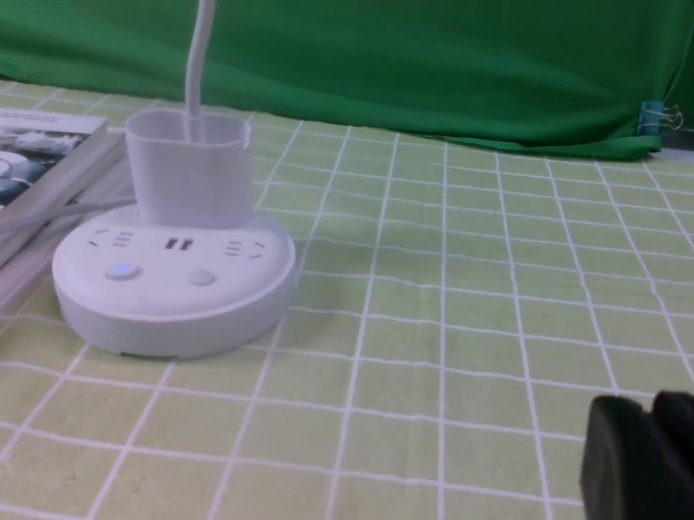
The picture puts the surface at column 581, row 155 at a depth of 63.5 centimetres.
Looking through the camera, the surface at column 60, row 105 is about 65.1 centimetres away.
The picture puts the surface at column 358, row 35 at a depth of 62.5 centimetres.
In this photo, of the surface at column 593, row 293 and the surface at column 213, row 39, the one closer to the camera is the surface at column 593, row 293.
